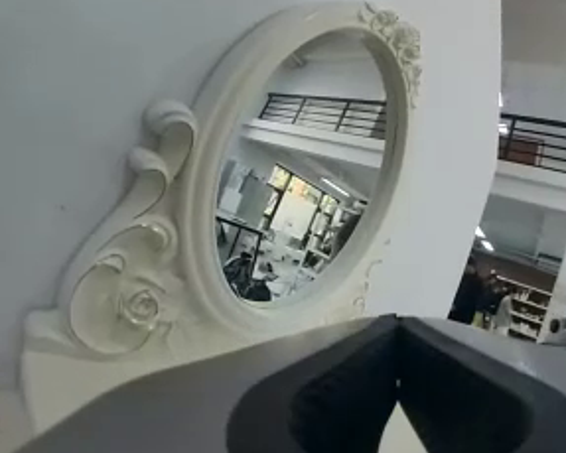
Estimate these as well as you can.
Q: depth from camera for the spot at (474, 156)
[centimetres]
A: Approximately 124.2 centimetres
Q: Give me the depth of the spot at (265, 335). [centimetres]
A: Approximately 57.4 centimetres
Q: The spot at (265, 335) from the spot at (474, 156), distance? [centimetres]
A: Approximately 129.8 centimetres
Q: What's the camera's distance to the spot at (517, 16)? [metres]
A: Approximately 3.382 metres
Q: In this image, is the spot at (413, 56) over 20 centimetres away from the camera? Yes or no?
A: Yes
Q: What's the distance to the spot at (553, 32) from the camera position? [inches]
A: Approximately 116.0 inches
